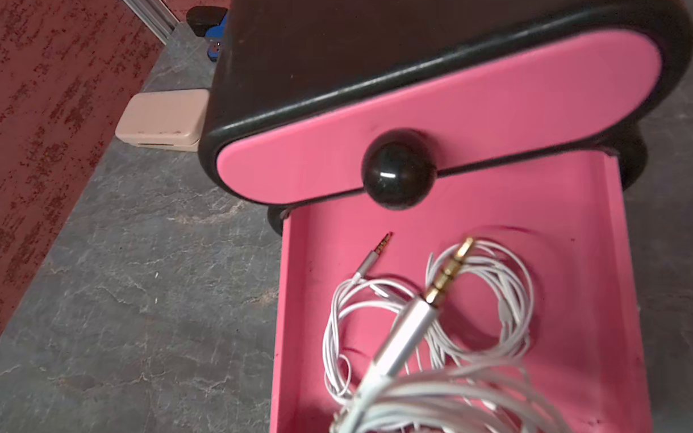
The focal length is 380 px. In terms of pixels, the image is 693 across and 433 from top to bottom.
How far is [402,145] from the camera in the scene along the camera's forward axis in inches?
5.87

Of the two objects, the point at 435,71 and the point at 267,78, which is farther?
the point at 267,78

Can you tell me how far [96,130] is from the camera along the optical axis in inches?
24.77

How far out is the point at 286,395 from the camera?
0.21 m

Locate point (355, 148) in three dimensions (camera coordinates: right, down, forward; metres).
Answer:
(0.004, -0.027, 0.169)

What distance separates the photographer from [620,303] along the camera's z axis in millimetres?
161

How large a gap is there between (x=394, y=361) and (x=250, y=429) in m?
0.26

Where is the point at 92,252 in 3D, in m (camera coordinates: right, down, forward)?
(-0.329, 0.044, 0.485)

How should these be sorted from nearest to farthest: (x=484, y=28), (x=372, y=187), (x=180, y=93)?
(x=484, y=28), (x=372, y=187), (x=180, y=93)

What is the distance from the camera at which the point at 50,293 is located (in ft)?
1.59

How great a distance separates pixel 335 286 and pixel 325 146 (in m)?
0.10

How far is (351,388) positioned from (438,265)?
3.24 inches

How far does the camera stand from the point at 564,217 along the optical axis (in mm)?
200

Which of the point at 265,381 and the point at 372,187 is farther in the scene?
the point at 265,381

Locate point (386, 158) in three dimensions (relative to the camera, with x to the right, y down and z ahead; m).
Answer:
(0.015, -0.021, 0.151)

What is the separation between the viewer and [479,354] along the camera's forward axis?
193 millimetres

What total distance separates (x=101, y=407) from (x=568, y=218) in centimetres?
43.8

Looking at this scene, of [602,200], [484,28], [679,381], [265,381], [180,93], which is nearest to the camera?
[484,28]

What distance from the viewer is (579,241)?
0.636 feet

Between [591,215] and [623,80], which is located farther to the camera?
[591,215]

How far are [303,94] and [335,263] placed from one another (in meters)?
0.11

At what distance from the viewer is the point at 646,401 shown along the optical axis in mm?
147

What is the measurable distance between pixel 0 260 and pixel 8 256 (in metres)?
0.01
